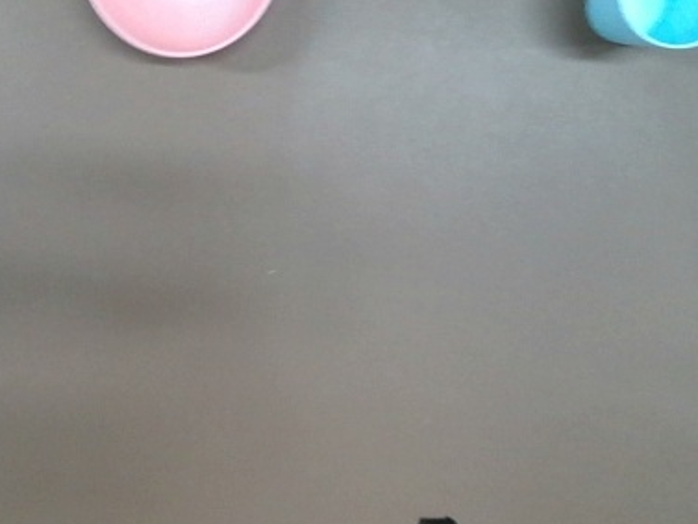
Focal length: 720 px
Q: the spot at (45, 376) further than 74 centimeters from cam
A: Nope.
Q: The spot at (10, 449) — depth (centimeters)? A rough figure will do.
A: 58 centimeters.
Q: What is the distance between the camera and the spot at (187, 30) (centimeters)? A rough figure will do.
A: 50 centimeters.
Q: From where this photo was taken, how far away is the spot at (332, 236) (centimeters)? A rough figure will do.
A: 56 centimeters.
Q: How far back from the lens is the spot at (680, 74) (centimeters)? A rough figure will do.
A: 55 centimeters.
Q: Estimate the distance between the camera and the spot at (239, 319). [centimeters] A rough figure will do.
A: 57 centimeters.
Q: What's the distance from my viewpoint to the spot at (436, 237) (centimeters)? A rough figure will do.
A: 57 centimeters.
